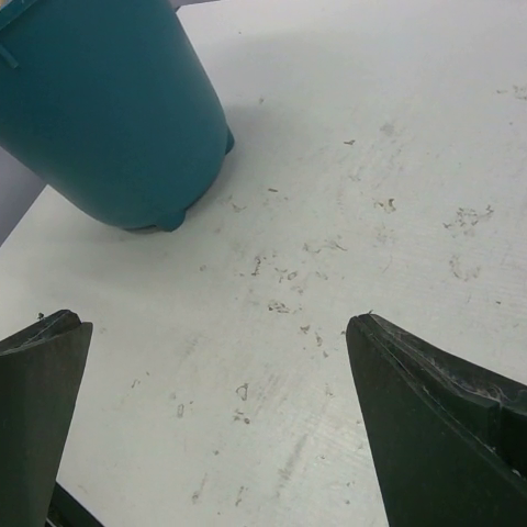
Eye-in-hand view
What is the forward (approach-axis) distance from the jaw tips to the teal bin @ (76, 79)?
26.9 cm.
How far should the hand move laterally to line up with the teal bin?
11.4 cm left.
